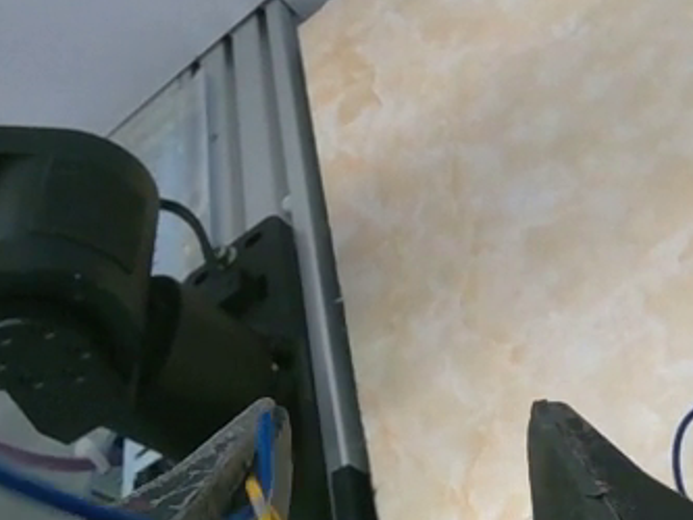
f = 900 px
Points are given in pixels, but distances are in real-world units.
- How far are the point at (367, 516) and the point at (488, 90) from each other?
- 0.194 m
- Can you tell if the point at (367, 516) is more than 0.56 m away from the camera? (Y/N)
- N
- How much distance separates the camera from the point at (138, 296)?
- 0.306 m
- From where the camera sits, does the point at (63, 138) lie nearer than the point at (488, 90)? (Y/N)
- Y
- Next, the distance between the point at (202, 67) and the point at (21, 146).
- 0.317 m
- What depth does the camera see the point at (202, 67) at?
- 0.611 m
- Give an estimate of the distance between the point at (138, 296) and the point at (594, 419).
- 0.154 m
